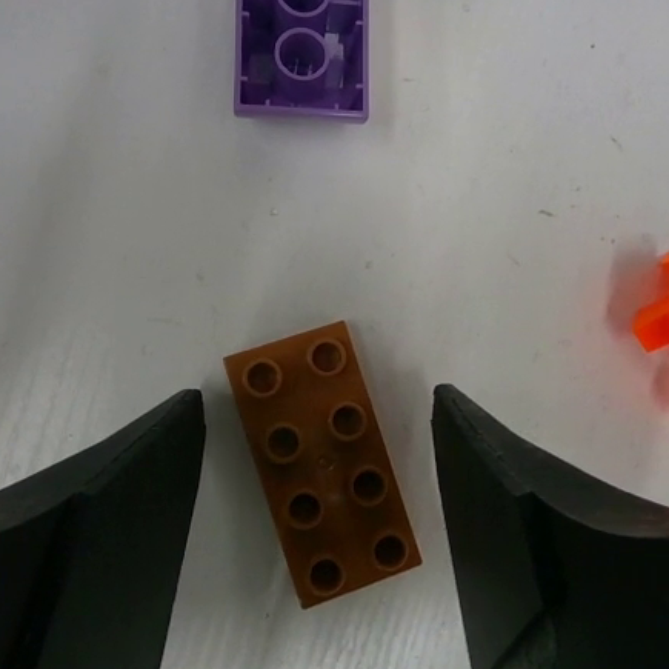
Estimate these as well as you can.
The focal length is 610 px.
If the photo were read like a map with north at the top, which of the orange-brown brick at [300, 392] or the purple lego at [300, 36] would be further south?

the orange-brown brick

After a quarter turn clockwise of the image, which of the purple lego at [300, 36] or the orange-brown brick at [300, 392] lies closer to the right edge?

the purple lego

